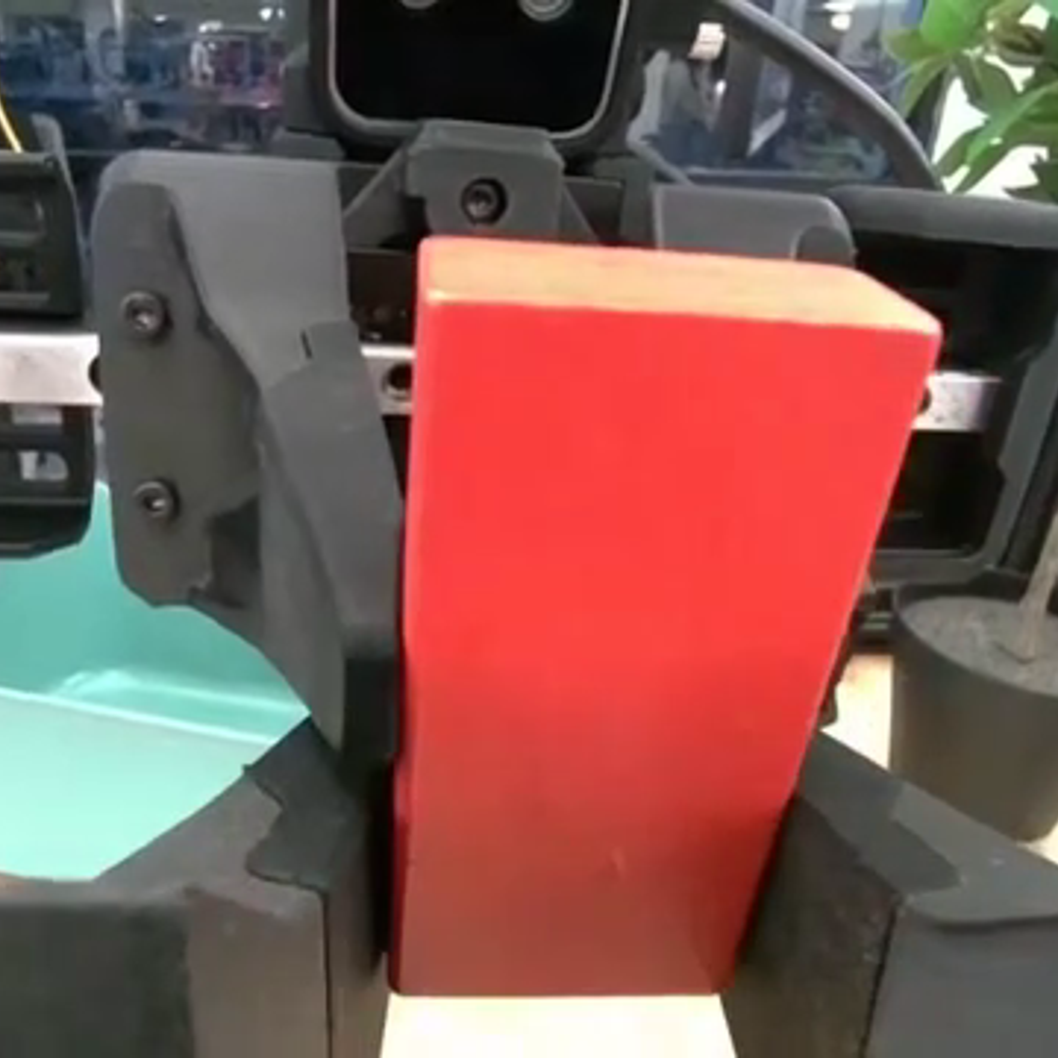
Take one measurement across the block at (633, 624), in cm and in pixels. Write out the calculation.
Real size: about 3.2 cm
Endpoints: (403, 614), (844, 634)
Apparent size = sqrt((844 - 403)^2 + (634 - 614)^2) = 441 px
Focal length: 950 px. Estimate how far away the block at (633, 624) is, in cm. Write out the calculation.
Depth = focal length * real size / apparent size = 950 * 3.2 / 441 = 6.9 cm
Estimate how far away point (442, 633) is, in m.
0.068
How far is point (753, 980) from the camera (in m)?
0.081
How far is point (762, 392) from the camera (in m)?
0.060
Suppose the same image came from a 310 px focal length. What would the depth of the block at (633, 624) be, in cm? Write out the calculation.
Depth = focal length * real size / apparent size = 310 * 3.2 / 441 = 2.2 cm
